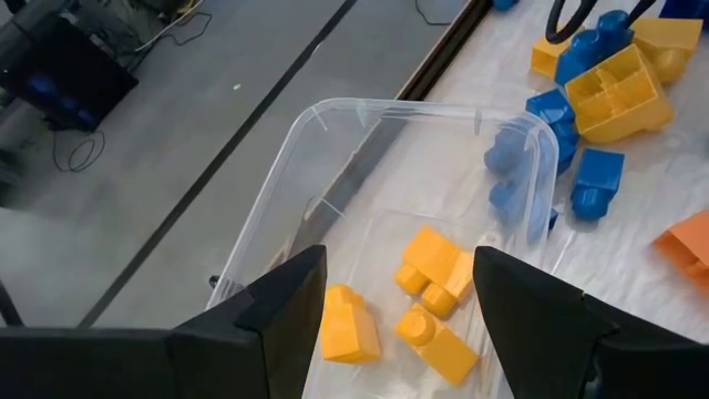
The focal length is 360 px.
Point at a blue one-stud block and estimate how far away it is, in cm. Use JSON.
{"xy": [599, 175], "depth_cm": 30.9}
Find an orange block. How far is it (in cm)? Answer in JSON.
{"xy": [682, 242], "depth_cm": 26.8}
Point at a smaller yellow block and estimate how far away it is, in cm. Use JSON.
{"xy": [666, 38], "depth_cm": 34.7}
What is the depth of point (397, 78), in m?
1.68
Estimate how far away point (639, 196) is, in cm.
32.1
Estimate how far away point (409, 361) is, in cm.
32.1
